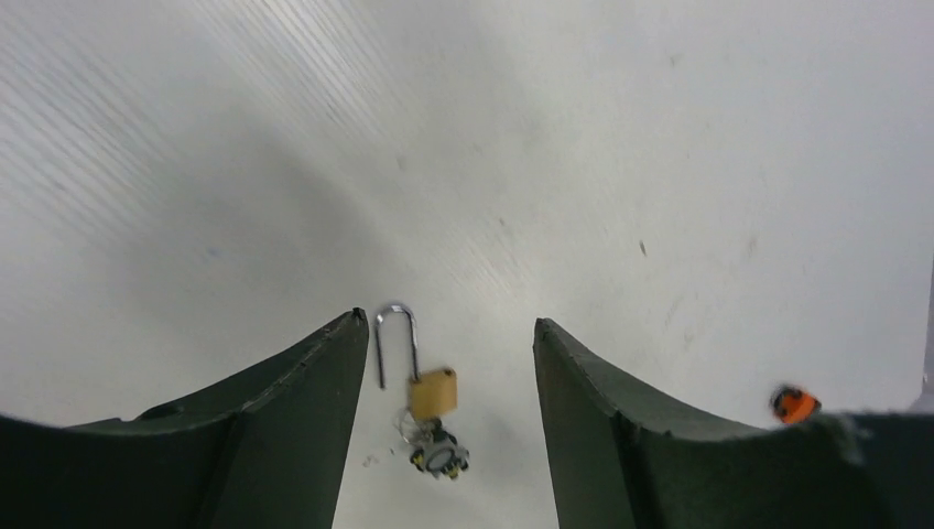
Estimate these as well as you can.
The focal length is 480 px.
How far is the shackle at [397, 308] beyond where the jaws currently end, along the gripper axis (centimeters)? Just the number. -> 7.4
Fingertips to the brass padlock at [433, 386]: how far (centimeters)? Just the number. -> 15.6
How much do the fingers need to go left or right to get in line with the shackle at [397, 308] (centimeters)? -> left 3.4
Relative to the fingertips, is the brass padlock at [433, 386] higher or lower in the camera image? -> lower
